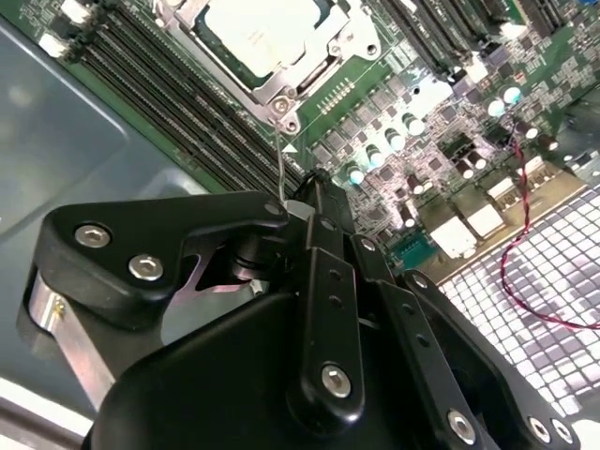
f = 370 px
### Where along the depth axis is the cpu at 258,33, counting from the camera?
~176 millimeters

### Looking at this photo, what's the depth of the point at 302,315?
~79 millimeters

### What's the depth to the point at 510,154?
~212 millimeters

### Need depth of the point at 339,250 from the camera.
~112 millimeters

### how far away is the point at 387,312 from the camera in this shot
~92 millimeters

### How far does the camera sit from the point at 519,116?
~202 millimeters

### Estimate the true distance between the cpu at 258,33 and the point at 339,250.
~122 millimeters

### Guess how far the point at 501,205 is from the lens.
~211 millimeters

